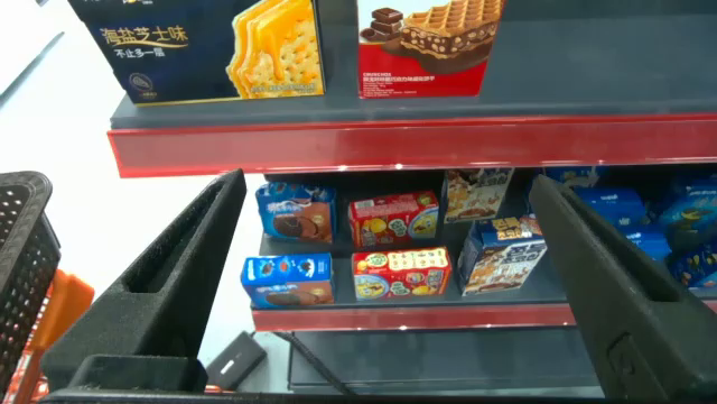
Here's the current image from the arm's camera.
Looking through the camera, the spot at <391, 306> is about 58.2 cm away.
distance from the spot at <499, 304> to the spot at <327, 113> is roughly 45.1 cm
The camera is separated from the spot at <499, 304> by 58.2 cm.
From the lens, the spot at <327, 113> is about 28.1 cm away.
